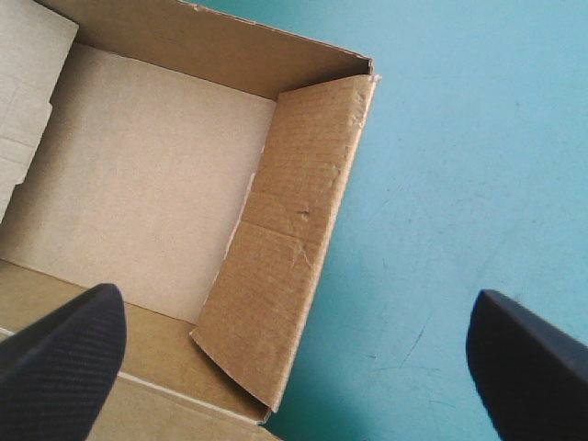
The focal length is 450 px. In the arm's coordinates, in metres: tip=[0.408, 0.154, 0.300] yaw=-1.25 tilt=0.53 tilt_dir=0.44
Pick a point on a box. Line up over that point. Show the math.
Box: pixel (185, 183)
Where the gripper would land: (308, 300)
Gap right in the image ≈ -0.097 m
Gap up in the image ≈ 0.077 m
Image right, in the arm's axes = (cos(yaw), sin(yaw)) = (cos(-1.25), sin(-1.25)) = (0.315, -0.949)
Image up, in the arm's axes = (-sin(yaw), cos(yaw)) = (0.949, 0.315)
Move = gap right × image right + gap up × image up = -0.097 × (0.315, -0.949) + 0.077 × (0.949, 0.315) = (0.043, 0.116) m
Target = tip + move = (0.408, 0.154) + (0.043, 0.116) = (0.451, 0.270) m
Distance to move = √(0.043² + 0.116²) = 0.124 m
Lined up already (within 0.02 m)? 0.124 ≥ 0.02, so no
